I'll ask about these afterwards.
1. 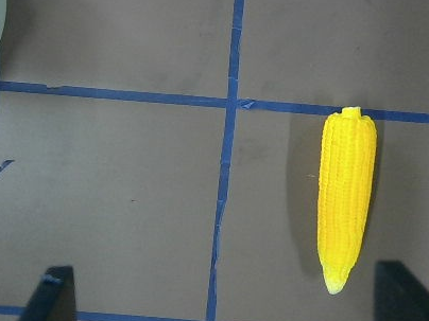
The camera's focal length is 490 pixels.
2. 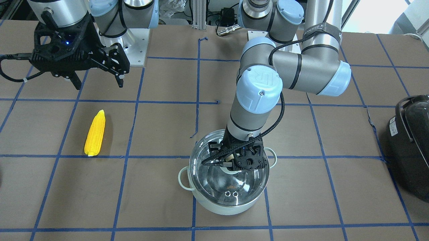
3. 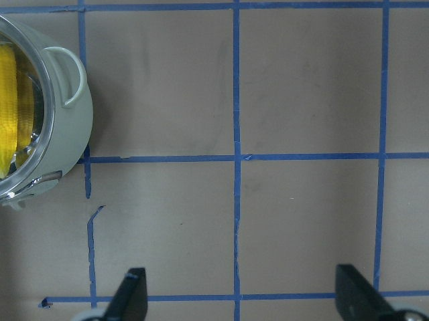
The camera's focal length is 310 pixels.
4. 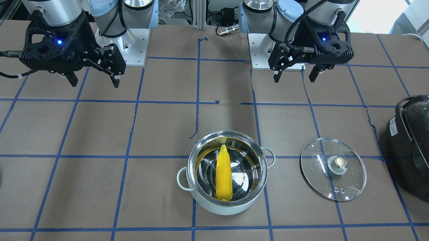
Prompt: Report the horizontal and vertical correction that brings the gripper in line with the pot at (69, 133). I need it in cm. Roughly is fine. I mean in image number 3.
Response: 20 centimeters left, 7 centimeters up

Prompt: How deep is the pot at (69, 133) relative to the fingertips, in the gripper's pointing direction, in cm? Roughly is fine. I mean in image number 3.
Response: 25 centimeters

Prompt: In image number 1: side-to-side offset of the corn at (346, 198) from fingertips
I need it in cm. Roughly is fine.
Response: 14 centimeters right

